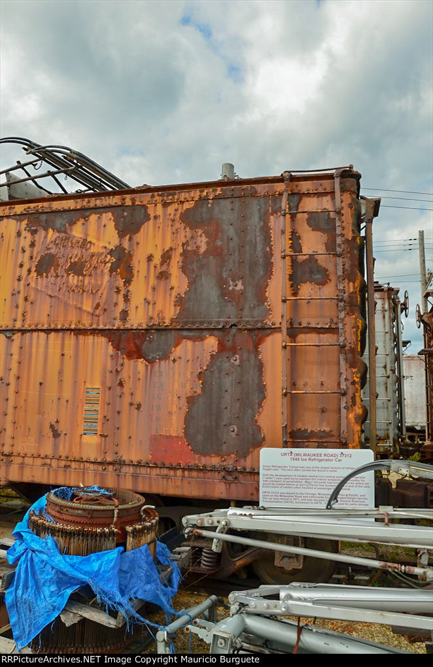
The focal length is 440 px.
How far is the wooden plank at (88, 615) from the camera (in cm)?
331.2
